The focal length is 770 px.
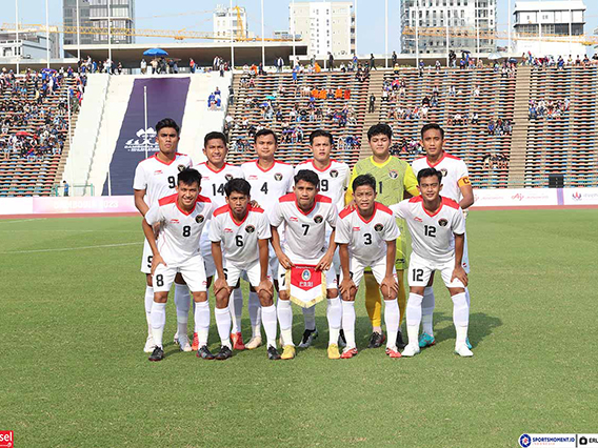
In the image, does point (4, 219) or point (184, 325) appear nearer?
point (184, 325)

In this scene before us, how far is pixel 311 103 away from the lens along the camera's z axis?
162ft

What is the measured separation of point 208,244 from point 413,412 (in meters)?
3.49

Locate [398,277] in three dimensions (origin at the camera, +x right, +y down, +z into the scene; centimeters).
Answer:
(106, 57, 817)

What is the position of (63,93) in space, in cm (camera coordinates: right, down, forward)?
(-1578, -879, 5139)

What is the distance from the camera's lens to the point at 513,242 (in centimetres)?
1994

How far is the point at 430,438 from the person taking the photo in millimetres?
5134

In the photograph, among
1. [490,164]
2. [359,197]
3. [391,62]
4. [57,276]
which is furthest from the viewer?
[391,62]

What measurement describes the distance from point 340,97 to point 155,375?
44.5 m

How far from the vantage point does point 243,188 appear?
752 cm

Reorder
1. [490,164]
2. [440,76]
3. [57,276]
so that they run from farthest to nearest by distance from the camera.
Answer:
[440,76]
[490,164]
[57,276]

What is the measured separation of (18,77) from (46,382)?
50347 mm

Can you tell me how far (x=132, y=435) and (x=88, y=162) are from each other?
4353 cm

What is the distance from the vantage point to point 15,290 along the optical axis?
41.4ft

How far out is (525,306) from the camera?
10.4 metres

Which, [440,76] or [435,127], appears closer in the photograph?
[435,127]

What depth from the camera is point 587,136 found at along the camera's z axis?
44704mm

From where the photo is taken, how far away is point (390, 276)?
303 inches

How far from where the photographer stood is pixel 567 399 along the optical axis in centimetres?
594

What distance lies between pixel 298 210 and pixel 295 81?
4527cm

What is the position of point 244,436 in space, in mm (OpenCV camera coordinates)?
(-371, 1457, 5235)

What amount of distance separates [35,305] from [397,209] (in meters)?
6.01

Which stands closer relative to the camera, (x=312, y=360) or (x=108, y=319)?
(x=312, y=360)
